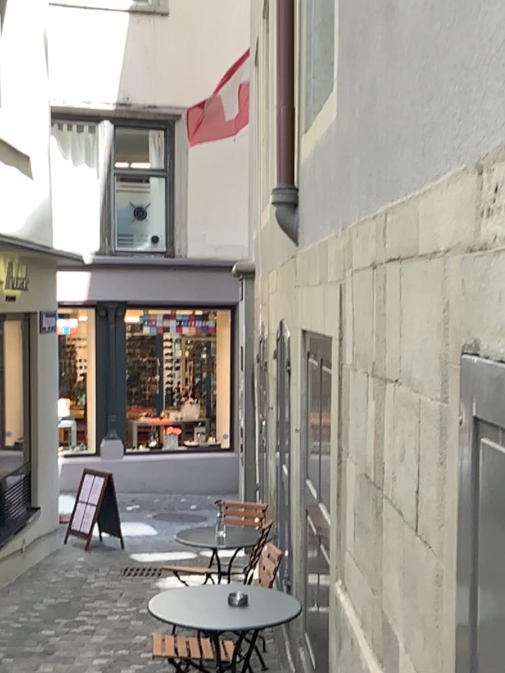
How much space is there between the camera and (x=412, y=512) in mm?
2318

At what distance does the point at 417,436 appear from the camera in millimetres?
2282

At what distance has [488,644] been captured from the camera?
1.70 m

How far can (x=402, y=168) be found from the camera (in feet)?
8.20

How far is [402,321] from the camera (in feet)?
8.10

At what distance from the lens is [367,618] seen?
2.93 m
